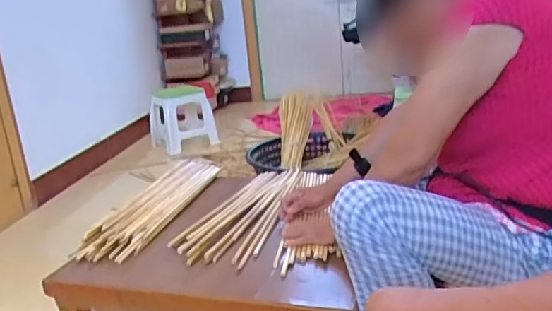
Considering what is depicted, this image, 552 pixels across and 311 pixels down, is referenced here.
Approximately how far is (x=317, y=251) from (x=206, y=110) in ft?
6.433

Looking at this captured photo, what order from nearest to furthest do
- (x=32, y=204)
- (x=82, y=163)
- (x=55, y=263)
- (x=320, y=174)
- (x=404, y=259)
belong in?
(x=404, y=259)
(x=320, y=174)
(x=55, y=263)
(x=32, y=204)
(x=82, y=163)

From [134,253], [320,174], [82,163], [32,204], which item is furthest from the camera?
[82,163]

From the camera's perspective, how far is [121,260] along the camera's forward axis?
114.5 cm

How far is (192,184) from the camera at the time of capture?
5.083ft

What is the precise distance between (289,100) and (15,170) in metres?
1.124

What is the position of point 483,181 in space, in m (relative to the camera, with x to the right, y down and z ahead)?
(0.376, 0.047, 0.959)

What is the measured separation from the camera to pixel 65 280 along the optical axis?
44.07 inches

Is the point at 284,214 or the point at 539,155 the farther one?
the point at 284,214

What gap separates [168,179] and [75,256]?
0.446m

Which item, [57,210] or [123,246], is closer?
[123,246]

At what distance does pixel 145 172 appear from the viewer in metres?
2.497

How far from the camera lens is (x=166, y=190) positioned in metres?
1.465

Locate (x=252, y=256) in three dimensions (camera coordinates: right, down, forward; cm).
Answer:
(-4.9, 21.0, 110.6)

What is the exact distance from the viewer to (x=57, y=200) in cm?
216.9

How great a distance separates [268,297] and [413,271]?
260 millimetres

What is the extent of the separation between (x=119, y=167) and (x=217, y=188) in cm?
118.0

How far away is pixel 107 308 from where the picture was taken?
3.453ft

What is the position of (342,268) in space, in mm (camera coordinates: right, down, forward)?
(132, 222, 1048)

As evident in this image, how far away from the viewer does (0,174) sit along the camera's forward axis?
1.944m

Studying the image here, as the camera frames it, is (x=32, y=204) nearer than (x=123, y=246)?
No

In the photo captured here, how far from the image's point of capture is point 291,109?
7.031 ft

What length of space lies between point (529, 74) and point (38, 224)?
5.460 feet
